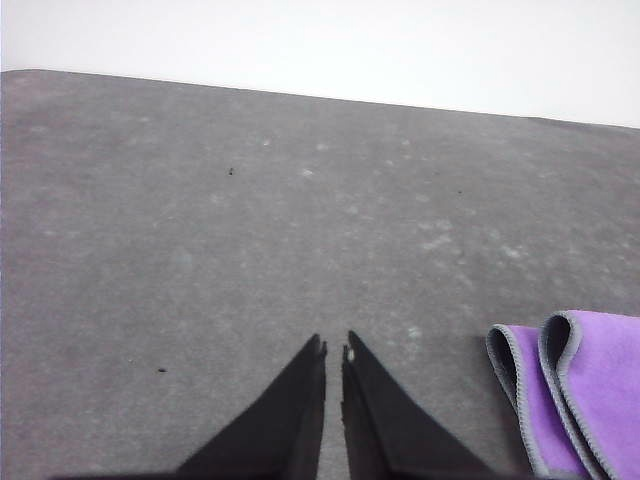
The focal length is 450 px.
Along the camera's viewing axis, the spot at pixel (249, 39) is 66.7 cm out.
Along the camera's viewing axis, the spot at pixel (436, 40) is 68.2 cm out.
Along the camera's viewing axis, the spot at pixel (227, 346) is 27.0 cm out.
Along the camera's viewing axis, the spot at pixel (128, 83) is 66.5 cm out.
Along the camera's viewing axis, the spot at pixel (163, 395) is 23.8 cm out.
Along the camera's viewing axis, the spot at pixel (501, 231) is 42.6 cm out.
